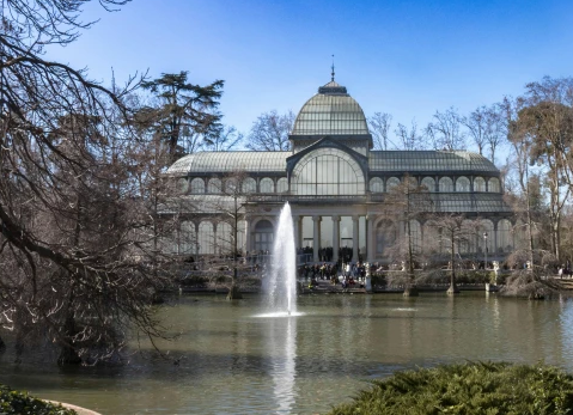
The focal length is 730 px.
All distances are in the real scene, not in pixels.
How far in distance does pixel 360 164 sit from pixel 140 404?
4661 cm

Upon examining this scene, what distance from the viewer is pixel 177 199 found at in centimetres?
3556

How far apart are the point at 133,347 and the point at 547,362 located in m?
12.8

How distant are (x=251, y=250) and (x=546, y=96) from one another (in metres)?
25.2

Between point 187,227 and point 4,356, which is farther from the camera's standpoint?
point 187,227

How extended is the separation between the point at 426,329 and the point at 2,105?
805 inches

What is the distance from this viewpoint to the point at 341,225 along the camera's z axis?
63489 mm

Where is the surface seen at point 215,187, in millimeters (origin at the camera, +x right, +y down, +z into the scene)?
(-5404, -1568, 56803)

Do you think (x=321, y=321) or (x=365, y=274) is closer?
(x=321, y=321)

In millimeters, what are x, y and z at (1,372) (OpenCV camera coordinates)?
(-7105, 4133, 18856)

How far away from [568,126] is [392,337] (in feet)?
97.9

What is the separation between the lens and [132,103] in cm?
1125

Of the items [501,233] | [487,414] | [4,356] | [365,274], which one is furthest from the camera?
[501,233]

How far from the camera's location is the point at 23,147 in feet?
30.1

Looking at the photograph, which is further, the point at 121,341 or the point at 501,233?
the point at 501,233

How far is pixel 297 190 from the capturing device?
60320 mm

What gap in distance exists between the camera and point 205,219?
191 ft

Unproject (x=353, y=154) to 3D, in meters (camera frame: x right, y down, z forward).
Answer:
(5.54, -4.34, 60.01)

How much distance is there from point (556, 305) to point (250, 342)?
63.6 feet

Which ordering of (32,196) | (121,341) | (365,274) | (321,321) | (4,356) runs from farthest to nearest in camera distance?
(365,274) → (321,321) → (4,356) → (121,341) → (32,196)

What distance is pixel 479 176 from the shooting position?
2426 inches

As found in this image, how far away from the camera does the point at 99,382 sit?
17.7 meters

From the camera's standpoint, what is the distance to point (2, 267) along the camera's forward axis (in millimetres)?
18754
